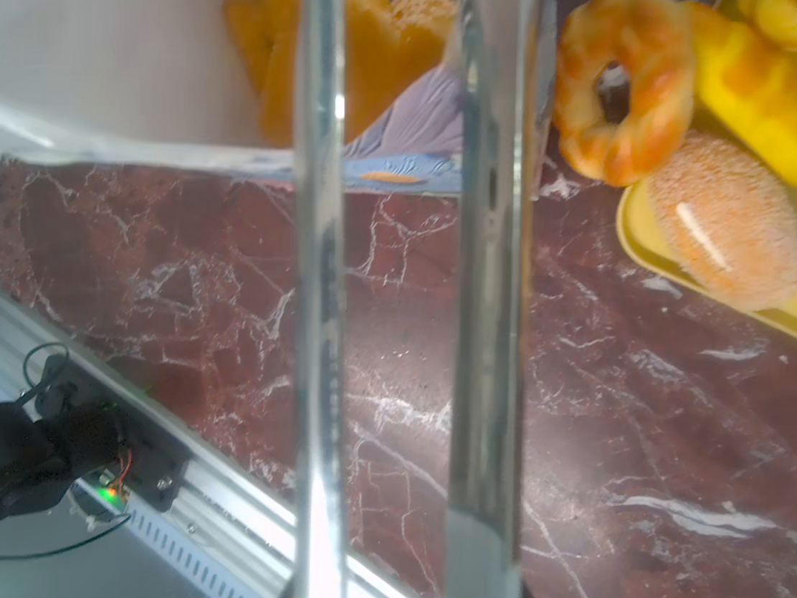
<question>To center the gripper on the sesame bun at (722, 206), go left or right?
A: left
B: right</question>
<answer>B</answer>
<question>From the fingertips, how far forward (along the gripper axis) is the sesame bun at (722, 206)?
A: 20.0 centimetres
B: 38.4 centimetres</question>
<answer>A</answer>
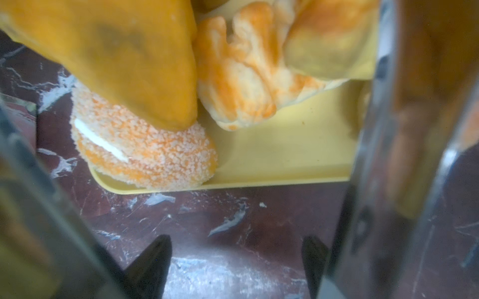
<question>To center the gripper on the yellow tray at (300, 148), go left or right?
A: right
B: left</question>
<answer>A</answer>
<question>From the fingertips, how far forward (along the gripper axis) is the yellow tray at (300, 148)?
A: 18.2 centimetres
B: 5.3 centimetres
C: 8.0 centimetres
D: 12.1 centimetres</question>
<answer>B</answer>
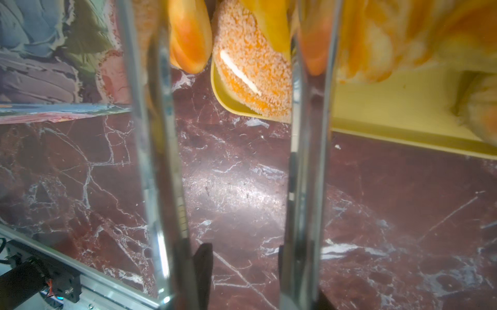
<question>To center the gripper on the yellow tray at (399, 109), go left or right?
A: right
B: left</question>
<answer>A</answer>
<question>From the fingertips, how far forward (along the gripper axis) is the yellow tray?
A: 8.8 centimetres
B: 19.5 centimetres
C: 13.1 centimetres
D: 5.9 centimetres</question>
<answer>A</answer>
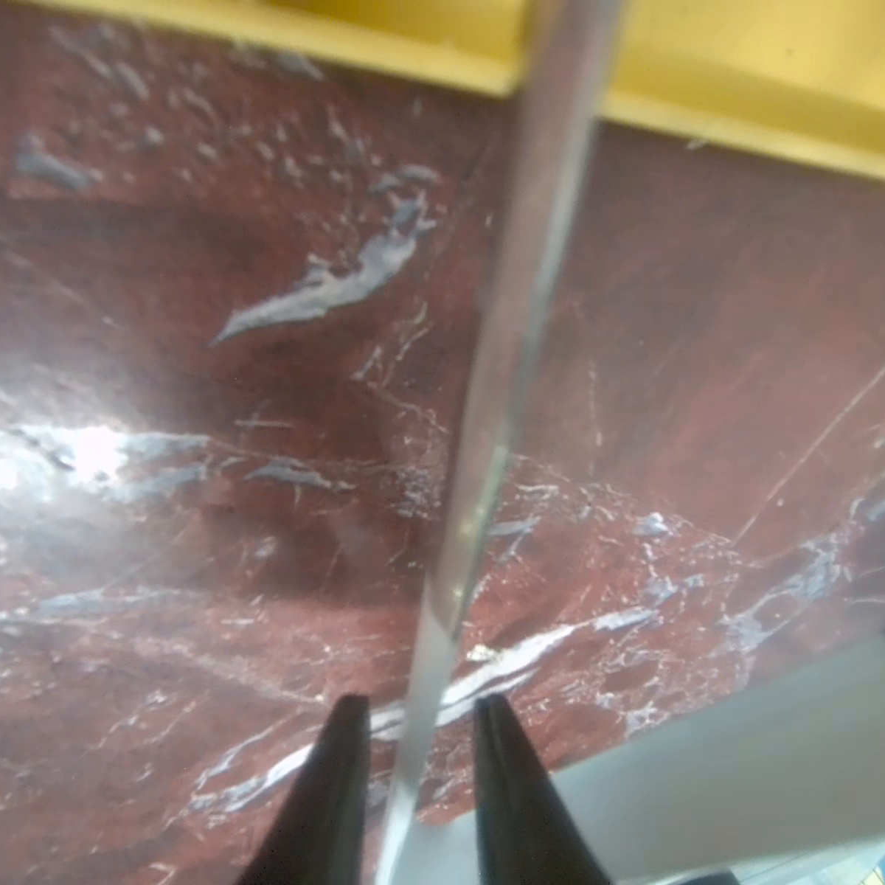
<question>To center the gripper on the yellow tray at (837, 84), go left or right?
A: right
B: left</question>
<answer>A</answer>
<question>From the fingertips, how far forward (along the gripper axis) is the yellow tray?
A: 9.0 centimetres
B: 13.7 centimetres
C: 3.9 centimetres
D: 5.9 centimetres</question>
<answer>C</answer>
